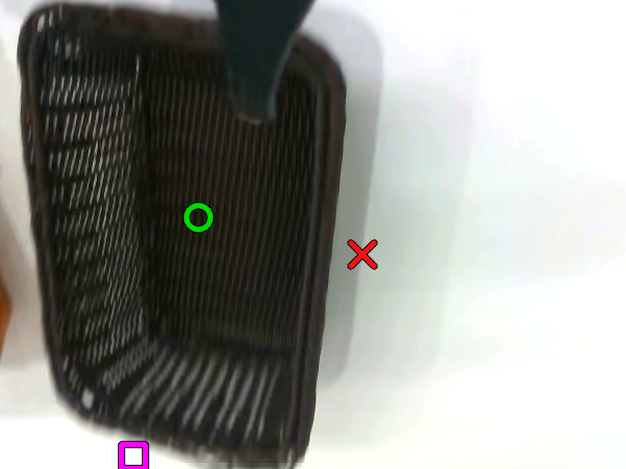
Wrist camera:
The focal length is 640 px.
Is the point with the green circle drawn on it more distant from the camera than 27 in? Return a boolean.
False
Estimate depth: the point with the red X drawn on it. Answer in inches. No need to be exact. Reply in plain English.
Estimated at 19 in.
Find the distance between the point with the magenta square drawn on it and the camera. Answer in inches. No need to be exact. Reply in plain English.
It's 25 in away.
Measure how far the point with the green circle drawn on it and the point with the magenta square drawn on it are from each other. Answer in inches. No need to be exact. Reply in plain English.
11 in
